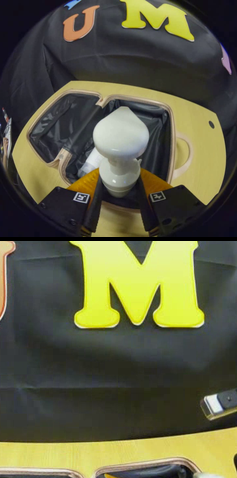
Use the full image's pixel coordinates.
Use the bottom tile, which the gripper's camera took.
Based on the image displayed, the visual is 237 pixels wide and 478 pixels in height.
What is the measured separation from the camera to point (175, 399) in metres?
0.686

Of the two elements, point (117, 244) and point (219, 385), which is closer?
point (117, 244)

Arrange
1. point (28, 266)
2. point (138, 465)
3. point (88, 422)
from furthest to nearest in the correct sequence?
1. point (88, 422)
2. point (28, 266)
3. point (138, 465)

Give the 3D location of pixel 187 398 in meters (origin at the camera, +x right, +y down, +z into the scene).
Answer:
(0.196, 0.117, 0.694)

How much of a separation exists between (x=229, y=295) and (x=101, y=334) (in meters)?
0.391

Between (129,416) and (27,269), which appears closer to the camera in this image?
(27,269)

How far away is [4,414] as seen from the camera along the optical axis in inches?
23.57

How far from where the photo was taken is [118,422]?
66.8cm

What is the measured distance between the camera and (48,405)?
2.031 ft

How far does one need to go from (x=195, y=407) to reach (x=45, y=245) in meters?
0.621

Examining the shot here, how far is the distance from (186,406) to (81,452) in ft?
1.035

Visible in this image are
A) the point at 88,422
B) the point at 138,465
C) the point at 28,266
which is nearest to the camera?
the point at 138,465

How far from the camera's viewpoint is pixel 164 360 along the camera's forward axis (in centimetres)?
65.4

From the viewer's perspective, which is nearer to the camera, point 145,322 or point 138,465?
point 138,465

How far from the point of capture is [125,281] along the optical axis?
601 mm

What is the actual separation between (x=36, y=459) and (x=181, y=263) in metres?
0.664

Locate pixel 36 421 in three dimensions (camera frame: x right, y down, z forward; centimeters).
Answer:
(-20.6, 18.2, 62.1)

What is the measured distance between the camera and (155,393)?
2.195ft

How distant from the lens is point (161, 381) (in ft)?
2.177

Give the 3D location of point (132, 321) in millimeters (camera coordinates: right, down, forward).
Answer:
(36, -103, 618)

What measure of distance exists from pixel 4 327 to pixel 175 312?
42.4 cm

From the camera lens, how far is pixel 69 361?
608mm

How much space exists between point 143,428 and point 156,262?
1.608 ft
